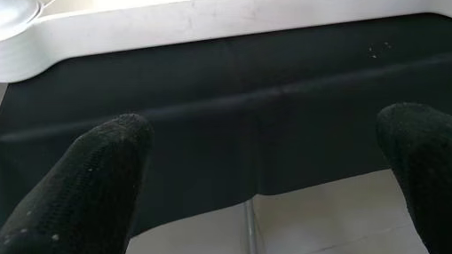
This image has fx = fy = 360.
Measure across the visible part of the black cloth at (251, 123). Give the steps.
Actual size: about 11.2 cm
Opposite edges: (238, 36), (263, 193)
Apparent size = sqrt((263 - 238)^2 + (193 - 36)^2) = 159 px
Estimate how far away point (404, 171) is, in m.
0.084
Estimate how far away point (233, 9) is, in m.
0.237
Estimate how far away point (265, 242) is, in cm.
84.5
